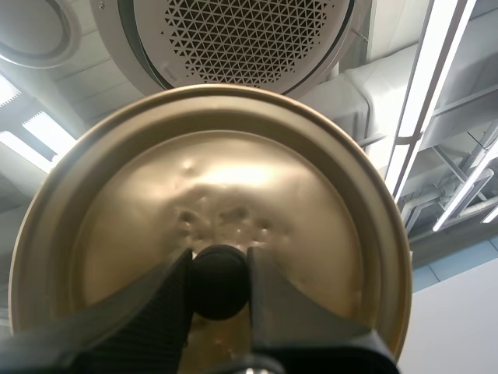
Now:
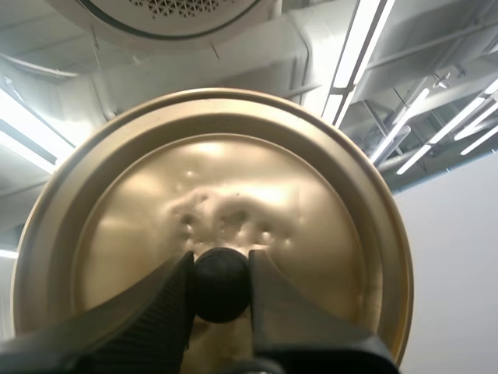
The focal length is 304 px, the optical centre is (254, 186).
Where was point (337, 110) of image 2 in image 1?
[404, 159]
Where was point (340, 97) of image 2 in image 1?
[407, 146]
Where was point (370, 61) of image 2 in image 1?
[437, 107]
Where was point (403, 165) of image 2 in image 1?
[490, 212]
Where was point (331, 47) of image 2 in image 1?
[392, 99]
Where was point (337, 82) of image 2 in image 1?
[402, 131]
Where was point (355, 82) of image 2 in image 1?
[423, 130]
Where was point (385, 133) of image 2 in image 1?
[462, 178]
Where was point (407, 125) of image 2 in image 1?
[488, 168]
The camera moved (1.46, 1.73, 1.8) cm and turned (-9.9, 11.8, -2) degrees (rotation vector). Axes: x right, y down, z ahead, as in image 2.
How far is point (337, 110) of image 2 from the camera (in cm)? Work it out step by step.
In image 1: (404, 159)
Lens distortion: small
Without the rotation = (404, 159) rotated by (9.9, -11.8, 2) degrees = (337, 113)
Disparity in y = 113 − 110 = 3 px, too small to triangulate
Depth by eye ≈ 222.1 cm
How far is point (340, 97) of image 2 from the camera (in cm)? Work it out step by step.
In image 1: (407, 146)
Lens distortion: small
Without the rotation = (407, 146) rotated by (9.9, -11.8, 2) degrees = (341, 100)
Disparity in y = 100 − 97 = 3 px, too small to triangulate
Depth by eye ≈ 203.9 cm
